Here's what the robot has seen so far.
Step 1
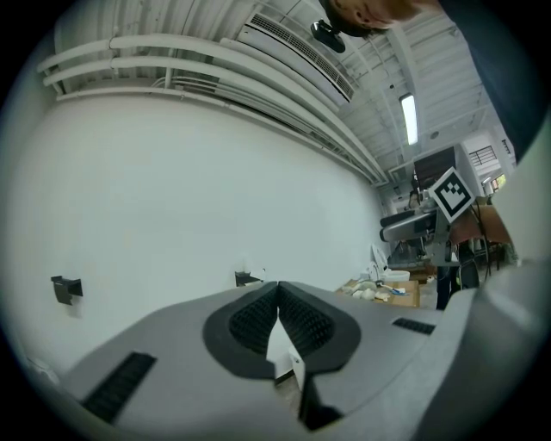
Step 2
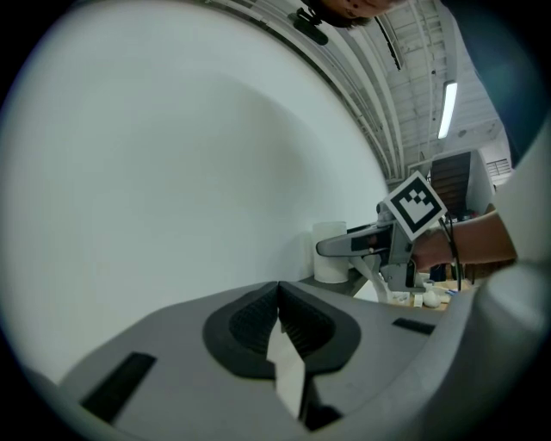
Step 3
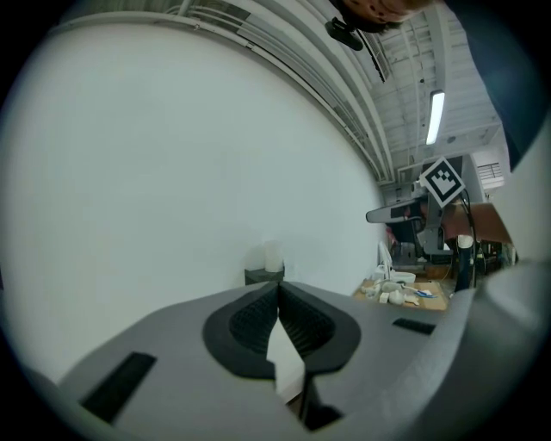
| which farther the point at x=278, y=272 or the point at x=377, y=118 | The point at x=377, y=118 |
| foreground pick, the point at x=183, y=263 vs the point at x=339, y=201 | The point at x=183, y=263 |
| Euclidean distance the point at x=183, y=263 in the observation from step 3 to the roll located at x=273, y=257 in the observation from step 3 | 26 cm |
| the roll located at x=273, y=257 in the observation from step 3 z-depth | 40 cm |
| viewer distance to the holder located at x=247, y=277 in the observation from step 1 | 67 cm |
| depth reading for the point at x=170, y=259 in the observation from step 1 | 54 cm |
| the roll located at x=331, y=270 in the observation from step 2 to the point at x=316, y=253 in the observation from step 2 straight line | 4 cm |
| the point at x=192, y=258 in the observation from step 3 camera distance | 30 cm |
